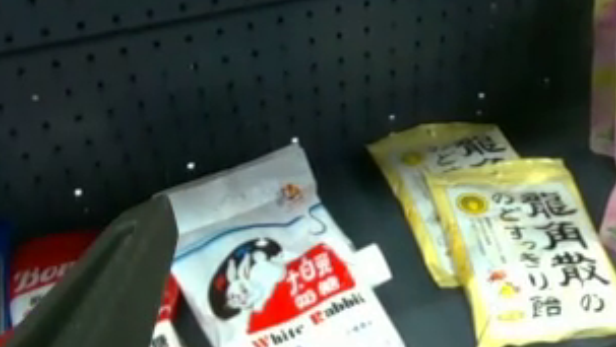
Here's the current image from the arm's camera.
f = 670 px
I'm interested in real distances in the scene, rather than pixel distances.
direct distance pixel column 244, row 82–pixel column 462, row 118: 23 cm
pixel column 405, row 17 camera range: 59 cm
depth to pixel column 549, row 238: 52 cm
nearest pick (pixel column 574, row 203, pixel column 263, row 325): pixel column 263, row 325
pixel column 462, row 118 range from camera: 67 cm
point-to-point distance pixel column 263, row 325–pixel column 574, row 203: 29 cm
pixel column 70, row 7 camera distance: 51 cm
